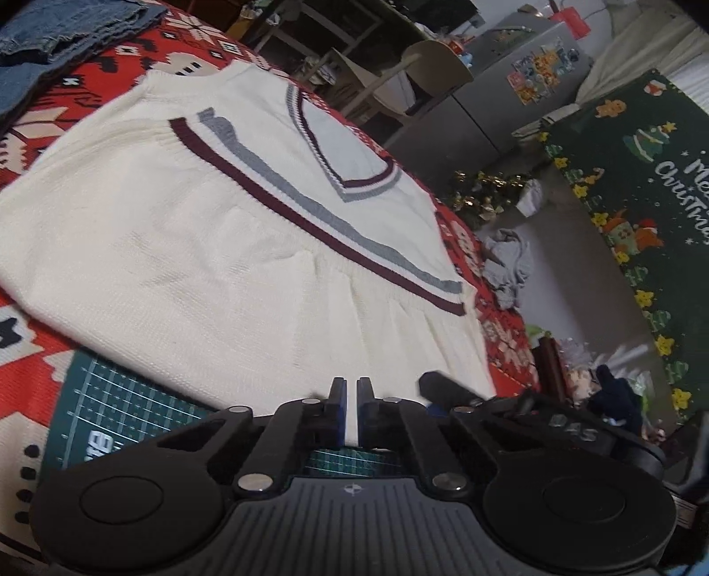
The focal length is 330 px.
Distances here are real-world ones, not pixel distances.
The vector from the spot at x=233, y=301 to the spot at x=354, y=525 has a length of 13.7cm.
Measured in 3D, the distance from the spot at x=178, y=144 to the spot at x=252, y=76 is 18.4cm.
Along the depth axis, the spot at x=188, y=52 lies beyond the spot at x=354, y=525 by 19.4cm.
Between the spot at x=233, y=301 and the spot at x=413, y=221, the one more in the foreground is the spot at x=233, y=301.
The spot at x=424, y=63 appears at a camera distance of 86.3cm.
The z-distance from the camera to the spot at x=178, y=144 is 17.5cm.
